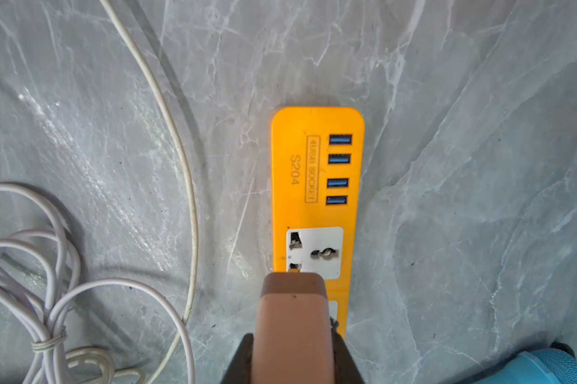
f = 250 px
How far away along the pointing direction is the orange power strip seen at (302, 162) from the gripper fingertips, in centimeters?

About 6.3cm.

Is the robot's tool lined up with the orange power strip seen at (302, 162), allowing 2.1cm of error? Reply YES or NO.

NO.

Based on the wrist camera, what up or down move of the end effector aligns it with the pinkish-brown adapter seen at (291, 326), in centimeters?

1.5cm up.

Looking at the image, how far left or right of the fingertips is the pinkish-brown adapter seen at (291, 326), in centimeters?

0.1cm to the left.

